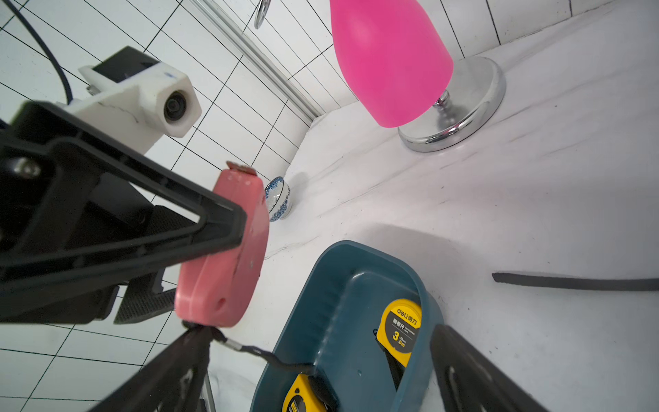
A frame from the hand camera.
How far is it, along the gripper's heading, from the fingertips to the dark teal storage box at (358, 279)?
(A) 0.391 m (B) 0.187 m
(B)
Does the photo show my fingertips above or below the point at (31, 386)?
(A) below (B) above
(B)
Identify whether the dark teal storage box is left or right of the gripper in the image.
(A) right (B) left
(A)
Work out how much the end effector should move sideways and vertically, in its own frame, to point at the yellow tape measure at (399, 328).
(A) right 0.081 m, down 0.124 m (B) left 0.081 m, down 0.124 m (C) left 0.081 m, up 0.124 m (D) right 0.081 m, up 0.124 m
(A)
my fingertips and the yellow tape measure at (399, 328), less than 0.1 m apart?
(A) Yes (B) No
(B)
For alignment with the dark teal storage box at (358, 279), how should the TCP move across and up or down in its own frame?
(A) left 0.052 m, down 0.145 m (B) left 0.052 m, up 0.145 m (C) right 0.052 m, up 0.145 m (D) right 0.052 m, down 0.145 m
(D)
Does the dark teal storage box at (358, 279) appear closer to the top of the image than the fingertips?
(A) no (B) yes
(B)
